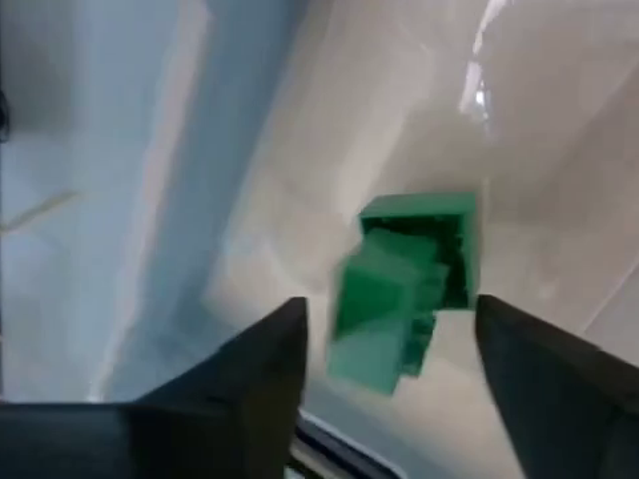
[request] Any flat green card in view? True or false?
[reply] false
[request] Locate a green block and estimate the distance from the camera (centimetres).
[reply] (402, 288), 10 cm
